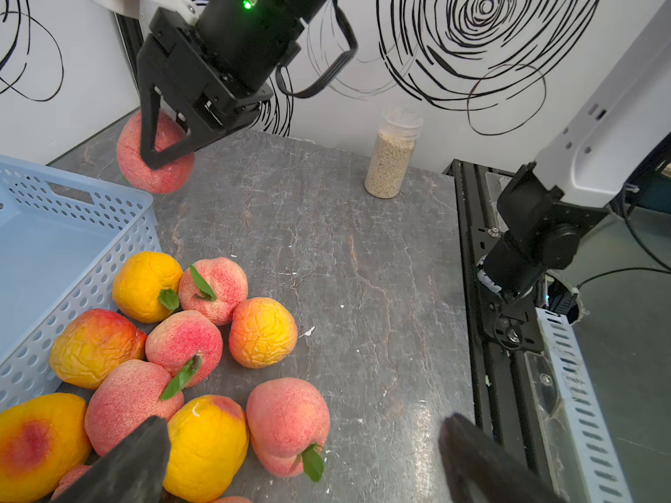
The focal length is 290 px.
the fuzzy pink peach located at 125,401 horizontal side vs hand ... left
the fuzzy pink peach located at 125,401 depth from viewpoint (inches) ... 8.6
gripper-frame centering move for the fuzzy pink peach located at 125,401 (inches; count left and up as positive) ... (5.2, -3.8)
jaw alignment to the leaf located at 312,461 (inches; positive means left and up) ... (-0.3, -4.8)
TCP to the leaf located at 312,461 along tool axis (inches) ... 2.4
